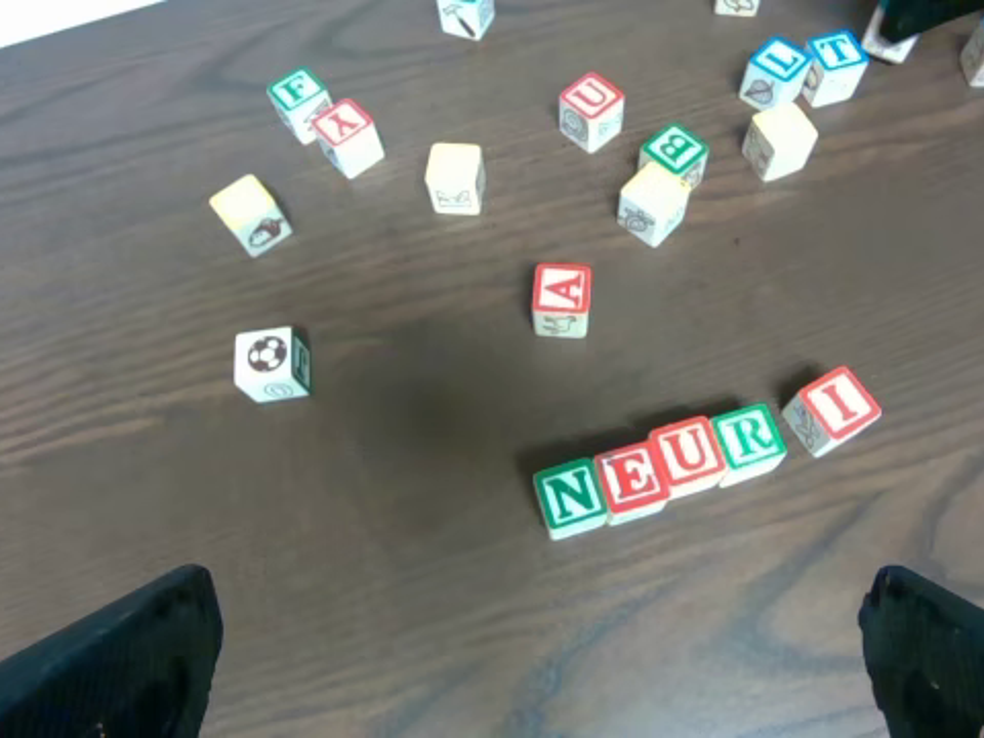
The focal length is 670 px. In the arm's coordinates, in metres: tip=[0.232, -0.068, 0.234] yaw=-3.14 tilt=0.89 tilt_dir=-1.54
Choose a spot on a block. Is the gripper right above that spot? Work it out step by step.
Block: pixel (562, 298)
Spot straight below the gripper: (548, 654)
Error right in the image ≈ 0.007 m
Error up in the image ≈ 0.175 m
Image right, in the arm's axes = (cos(yaw), sin(yaw)) = (cos(-3.14), sin(-3.14)) = (-1.000, -0.002)
Image up, in the arm's axes = (-sin(yaw), cos(yaw)) = (0.002, -1.000)
Move = error right · image right + error up · image up = 0.007 · (-1.000, -0.002) + 0.175 · (0.002, -1.000) = (-0.007, -0.175) m
New position = tip + move = (0.232, -0.068) + (-0.007, -0.175) = (0.225, -0.243) m
Length of the move = √((-0.007)² + (-0.175)²) = 0.175 m
Lined up (within 0.02 m)? 0.175 ≥ 0.02, so no
